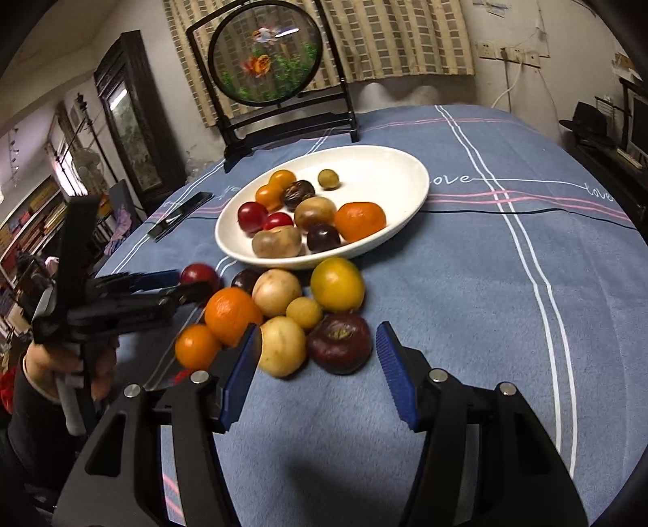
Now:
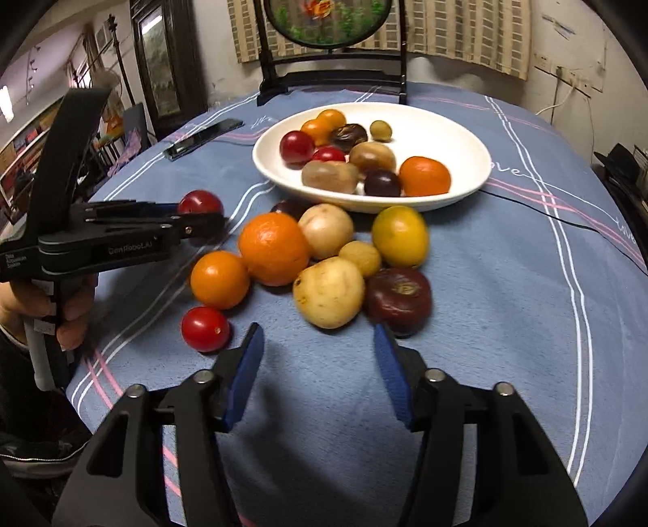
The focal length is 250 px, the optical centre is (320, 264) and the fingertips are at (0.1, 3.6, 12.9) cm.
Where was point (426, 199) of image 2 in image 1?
[361, 243]
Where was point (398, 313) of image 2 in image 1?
[333, 357]
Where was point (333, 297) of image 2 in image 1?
[274, 352]
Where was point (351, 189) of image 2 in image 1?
[293, 250]
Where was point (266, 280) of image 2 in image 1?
[230, 343]
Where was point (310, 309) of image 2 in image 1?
[261, 362]
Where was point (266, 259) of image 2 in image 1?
[225, 328]
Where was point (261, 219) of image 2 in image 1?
[217, 295]
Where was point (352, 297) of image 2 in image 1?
[292, 349]
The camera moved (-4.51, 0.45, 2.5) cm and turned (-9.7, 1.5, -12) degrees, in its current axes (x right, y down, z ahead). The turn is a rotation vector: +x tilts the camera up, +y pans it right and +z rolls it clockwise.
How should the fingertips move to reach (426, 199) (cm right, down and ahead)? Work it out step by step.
In image 1: (361, 243)
Lens distortion: too large to triangulate
Estimated depth ≈ 15.6 cm
Right of the camera ≈ 7.3 cm
Down from the camera ≈ -4.5 cm
From the fingertips = (right, down, depth) - fingertips = (7.3, -4.5, 15.6) - (0.1, 3.6, 12.9) = (7.2, -8.1, 2.7) cm
Between the fingers? no
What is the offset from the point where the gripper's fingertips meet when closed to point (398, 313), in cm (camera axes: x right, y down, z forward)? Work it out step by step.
In image 1: (333, 357)
Lens distortion: small
With the camera's turn undone = (333, 357) rotated by (9.7, -1.5, 12) degrees = (312, 311)
Parallax in x = 312 - 398 = -86 px
Pixels from centre = 312 - 320 = -8 px
Depth = (focal length * move right - pixels from centre * move ahead) / parallax = (250 * (-4.51) - (-8) * 2.5) / (-86) = (-1127.5 - (-20)) / (-86) = -1107.5 / (-86) = 12.9 cm
Right of the camera ≈ 4.2 cm
Down from the camera ≈ 2.7 cm
From the fingertips = (right, down, depth) - fingertips = (4.2, 2.7, 12.9) - (0.1, 3.6, 12.9) = (4.1, -0.9, 0.0) cm
Between the fingers? maybe
